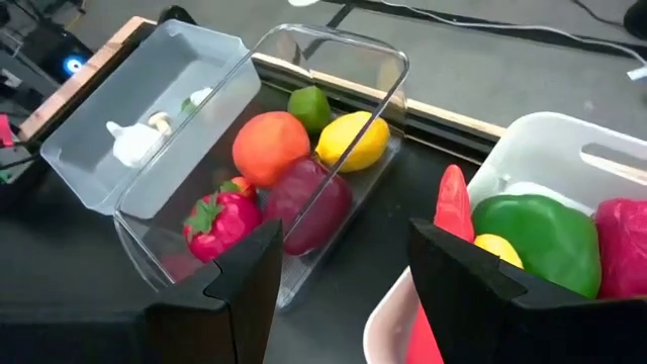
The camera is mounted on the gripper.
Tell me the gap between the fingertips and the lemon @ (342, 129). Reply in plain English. The lemon @ (342, 129) is located 8.1 inches from the end effector's fingertips.
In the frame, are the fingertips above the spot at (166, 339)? Yes.
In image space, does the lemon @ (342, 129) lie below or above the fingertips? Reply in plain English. The lemon @ (342, 129) appears above the fingertips in the image.
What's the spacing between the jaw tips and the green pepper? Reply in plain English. The straight-line distance between the gripper tips and the green pepper is 5.5 inches.
